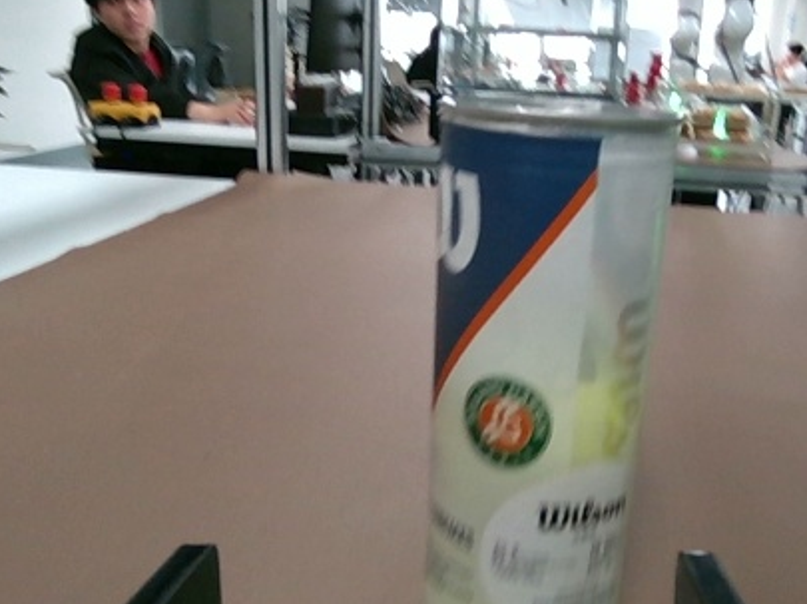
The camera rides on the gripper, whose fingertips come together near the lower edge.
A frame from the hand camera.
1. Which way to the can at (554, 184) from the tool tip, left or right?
Right
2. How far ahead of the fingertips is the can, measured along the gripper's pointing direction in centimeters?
5.2 cm
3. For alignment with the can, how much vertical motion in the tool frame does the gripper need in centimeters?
9.0 cm up
